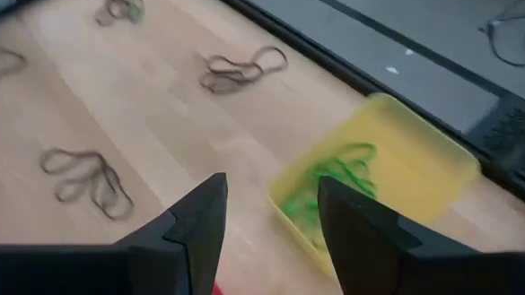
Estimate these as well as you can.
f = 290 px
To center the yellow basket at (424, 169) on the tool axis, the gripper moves 7.9 inches right and 4.1 inches down.
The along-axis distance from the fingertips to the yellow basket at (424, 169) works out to 8.4 inches.
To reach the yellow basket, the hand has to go right.
